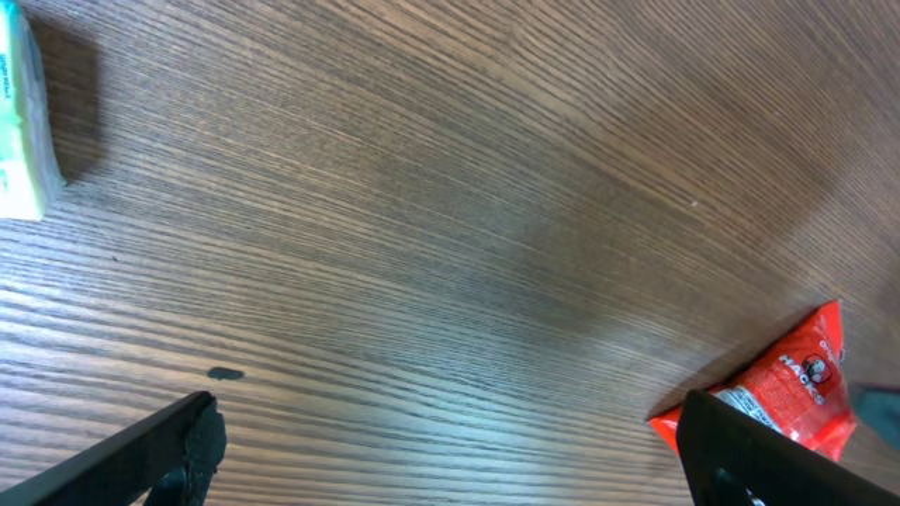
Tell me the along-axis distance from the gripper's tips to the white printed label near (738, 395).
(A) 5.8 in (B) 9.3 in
(A)
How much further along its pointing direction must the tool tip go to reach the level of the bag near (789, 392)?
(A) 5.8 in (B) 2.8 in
(A)
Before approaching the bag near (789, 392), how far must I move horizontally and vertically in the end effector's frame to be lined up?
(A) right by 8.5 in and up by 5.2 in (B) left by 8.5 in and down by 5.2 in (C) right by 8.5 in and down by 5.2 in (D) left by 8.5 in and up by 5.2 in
(C)
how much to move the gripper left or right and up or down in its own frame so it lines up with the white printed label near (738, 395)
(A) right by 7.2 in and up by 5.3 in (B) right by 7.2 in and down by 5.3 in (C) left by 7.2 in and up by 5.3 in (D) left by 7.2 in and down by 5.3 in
(B)
